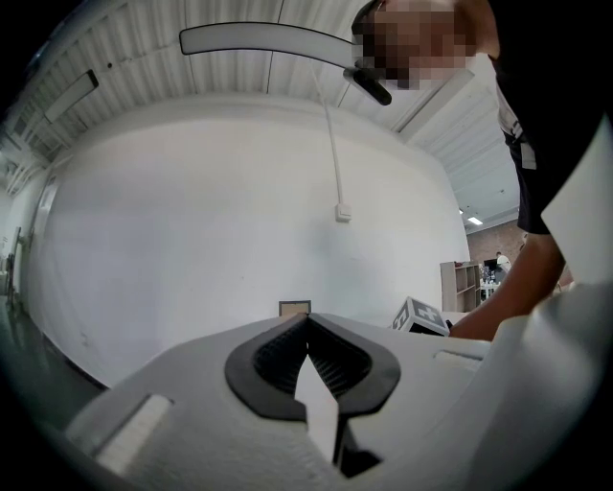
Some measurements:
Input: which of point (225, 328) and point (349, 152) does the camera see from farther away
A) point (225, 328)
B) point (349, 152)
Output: B)
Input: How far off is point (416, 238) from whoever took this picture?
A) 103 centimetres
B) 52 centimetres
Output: A)
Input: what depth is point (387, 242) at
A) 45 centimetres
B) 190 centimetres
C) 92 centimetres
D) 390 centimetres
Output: C)
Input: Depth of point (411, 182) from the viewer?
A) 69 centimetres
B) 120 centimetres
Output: B)
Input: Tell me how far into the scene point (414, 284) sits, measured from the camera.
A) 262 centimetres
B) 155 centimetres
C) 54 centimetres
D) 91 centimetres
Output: D)
